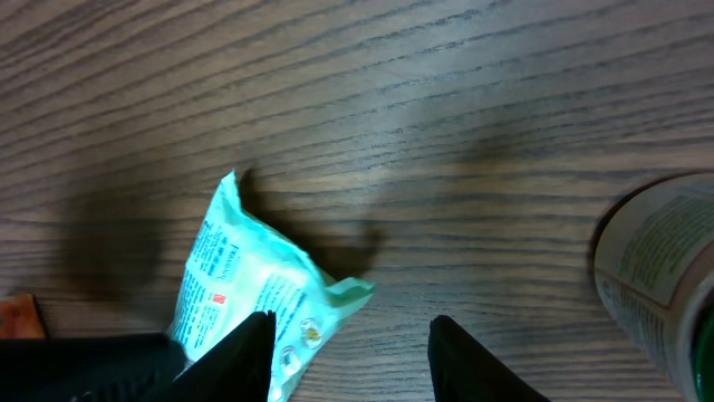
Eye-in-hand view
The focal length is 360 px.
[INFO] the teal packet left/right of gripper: Left
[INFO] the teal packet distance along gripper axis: 5 centimetres
